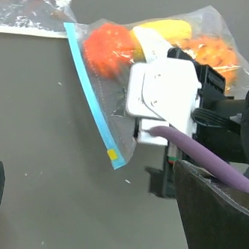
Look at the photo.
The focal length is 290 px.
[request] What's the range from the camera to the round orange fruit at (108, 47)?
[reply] 43.2 cm.
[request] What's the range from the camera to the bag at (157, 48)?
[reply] 39.8 cm.
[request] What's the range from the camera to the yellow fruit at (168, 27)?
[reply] 45.5 cm.
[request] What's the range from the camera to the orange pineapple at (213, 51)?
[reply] 39.9 cm.
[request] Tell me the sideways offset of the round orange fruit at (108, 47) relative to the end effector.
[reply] Right by 3.0 cm.
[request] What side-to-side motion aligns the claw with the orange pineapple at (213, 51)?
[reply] Right by 17.2 cm.
